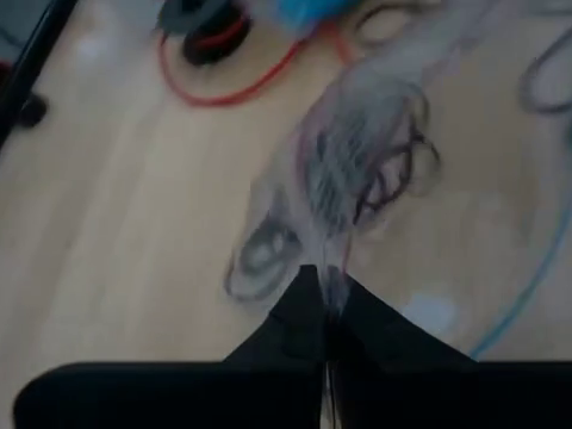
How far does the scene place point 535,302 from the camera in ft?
0.534

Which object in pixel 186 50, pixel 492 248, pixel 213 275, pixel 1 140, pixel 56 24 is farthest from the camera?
pixel 56 24

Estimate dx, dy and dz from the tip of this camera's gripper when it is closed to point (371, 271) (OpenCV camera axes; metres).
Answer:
(0.032, 0.009, 0.088)

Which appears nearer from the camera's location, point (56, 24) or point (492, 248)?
point (492, 248)

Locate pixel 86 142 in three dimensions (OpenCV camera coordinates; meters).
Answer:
(-0.179, -0.065, 0.347)

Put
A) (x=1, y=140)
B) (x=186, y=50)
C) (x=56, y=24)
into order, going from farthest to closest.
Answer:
(x=56, y=24) > (x=1, y=140) > (x=186, y=50)

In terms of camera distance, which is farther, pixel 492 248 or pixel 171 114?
pixel 171 114

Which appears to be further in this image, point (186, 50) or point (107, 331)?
point (186, 50)

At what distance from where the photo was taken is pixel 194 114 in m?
0.301

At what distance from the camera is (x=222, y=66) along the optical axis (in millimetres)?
312

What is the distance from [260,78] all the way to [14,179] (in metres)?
0.265

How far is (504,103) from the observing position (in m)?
0.204

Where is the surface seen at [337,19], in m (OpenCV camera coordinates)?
(0.038, -0.142, 0.280)

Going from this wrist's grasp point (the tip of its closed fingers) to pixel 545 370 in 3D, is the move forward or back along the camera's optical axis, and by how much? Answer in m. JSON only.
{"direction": "back", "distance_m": 0.073}

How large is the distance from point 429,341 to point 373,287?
130 millimetres

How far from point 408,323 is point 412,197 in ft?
0.466

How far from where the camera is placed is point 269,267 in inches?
8.57

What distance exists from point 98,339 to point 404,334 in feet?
0.789

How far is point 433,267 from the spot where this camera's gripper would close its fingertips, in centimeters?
9.7

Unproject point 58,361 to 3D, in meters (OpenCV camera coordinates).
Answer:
(-0.152, 0.098, 0.257)

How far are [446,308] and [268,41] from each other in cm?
23.5

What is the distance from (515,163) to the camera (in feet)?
0.621

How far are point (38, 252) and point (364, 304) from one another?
31.7 cm

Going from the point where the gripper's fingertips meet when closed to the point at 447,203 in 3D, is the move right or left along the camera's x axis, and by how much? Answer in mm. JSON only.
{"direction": "right", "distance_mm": 71}

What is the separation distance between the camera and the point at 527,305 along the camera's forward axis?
0.537 feet

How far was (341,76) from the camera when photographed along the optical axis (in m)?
0.255

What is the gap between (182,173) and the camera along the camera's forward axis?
0.922 ft
